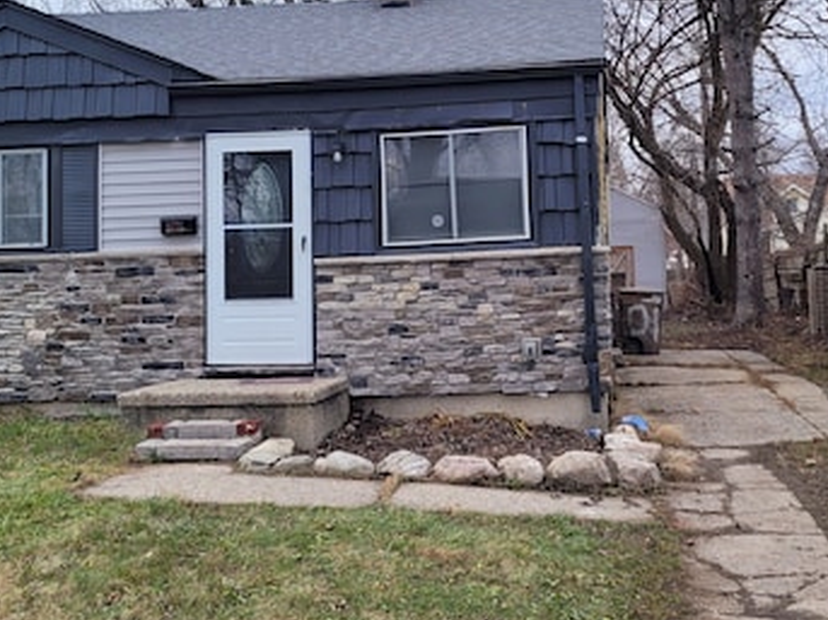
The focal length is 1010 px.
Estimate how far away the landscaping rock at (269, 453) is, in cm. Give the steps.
Edges: (241, 468), (292, 440)
Real span ≈ 37.2 cm
Span in pixels = √((292 − 241)² + (468 − 440)²) = 58 px
Distance from the camera = focal length × real span / span in pixels = 1010 × 37.2 / 58 = 647.8 cm
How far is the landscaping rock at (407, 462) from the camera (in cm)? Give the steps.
Edges: (378, 462), (429, 475)
Real span ≈ 33.0 cm
Span in pixels = √((429 − 378)² + (475 − 462)²) = 53 px
Distance from the camera = focal length × real span / span in pixels = 1010 × 33.0 / 53 = 628.9 cm
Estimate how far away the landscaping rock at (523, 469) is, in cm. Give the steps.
Edges: (498, 470), (545, 470)
Real span ≈ 28.0 cm
Span in pixels = 545 − 498 = 47 px
Distance from the camera = focal length × real span / span in pixels = 1010 × 28.0 / 47 = 601.7 cm
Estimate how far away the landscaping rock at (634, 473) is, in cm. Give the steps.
Edges: (610, 467), (661, 474)
Real span ≈ 31.1 cm
Span in pixels = √((661 − 610)² + (474 − 467)²) = 51 px
Distance from the camera = focal length × real span / span in pixels = 1010 × 31.1 / 51 = 615.9 cm
